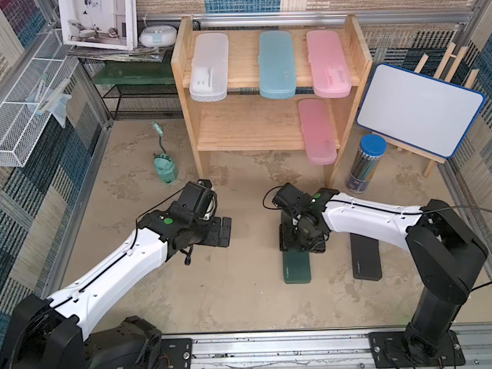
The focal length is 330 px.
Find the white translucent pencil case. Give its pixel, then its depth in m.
(210, 66), 0.702 m
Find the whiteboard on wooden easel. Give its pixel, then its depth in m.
(388, 110), 0.967 m
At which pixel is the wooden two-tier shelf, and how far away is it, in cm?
(261, 91), 66.2 cm
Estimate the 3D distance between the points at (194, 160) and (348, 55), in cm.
47.1
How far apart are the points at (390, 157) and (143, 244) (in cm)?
86.1
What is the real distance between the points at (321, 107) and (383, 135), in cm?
26.5
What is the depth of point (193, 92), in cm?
65.9
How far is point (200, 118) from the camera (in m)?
0.931
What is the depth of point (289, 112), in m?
0.941
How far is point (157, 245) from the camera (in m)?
0.548
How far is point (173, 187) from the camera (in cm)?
103.8
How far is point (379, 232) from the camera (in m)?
0.553
